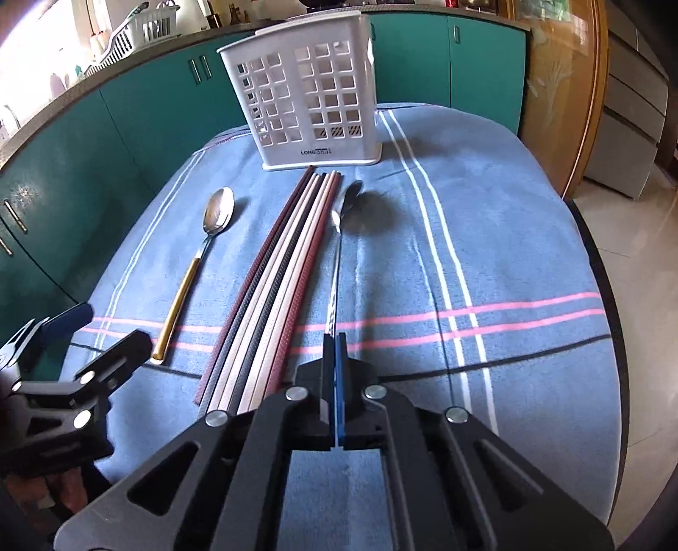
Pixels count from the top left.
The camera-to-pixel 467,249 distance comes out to 170 millimetres.
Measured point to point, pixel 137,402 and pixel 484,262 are 274 millimetres apart.
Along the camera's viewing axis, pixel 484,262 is 161 millimetres out.
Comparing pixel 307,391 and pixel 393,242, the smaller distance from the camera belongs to pixel 307,391.
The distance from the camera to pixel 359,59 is 165 millimetres.
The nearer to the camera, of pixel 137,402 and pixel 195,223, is pixel 137,402.
